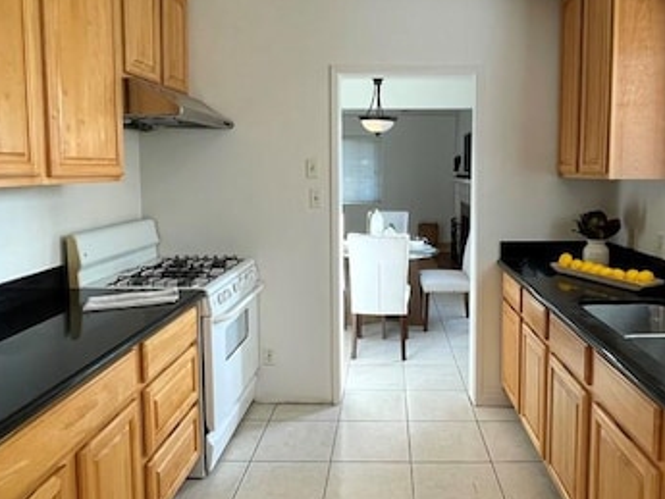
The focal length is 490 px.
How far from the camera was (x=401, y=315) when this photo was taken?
148 inches

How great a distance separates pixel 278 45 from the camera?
110 inches

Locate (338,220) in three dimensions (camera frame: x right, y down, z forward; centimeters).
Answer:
(6, -19, 296)

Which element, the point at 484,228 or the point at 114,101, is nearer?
the point at 114,101

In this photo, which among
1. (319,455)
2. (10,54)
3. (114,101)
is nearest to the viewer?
(10,54)

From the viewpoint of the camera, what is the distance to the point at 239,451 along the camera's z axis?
8.90 feet

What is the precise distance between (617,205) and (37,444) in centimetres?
283

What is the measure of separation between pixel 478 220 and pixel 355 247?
1.16 m

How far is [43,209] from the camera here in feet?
7.39

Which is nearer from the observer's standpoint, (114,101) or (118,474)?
(118,474)

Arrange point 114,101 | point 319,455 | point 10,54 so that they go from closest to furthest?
point 10,54, point 114,101, point 319,455

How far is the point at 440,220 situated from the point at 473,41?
5110 millimetres

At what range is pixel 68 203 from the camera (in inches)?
94.8

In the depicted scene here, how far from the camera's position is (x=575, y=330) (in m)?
1.69

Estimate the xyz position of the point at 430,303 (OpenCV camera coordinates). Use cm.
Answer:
(113, 57, 538)

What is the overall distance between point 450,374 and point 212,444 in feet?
5.62

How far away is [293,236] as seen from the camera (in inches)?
118

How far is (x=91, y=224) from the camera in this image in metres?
2.58

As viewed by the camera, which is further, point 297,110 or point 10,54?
point 297,110

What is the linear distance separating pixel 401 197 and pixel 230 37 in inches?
200

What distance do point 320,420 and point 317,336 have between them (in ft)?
1.56

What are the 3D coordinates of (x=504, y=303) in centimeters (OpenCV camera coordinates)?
(104, 31, 282)

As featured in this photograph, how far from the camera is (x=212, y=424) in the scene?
8.21 ft
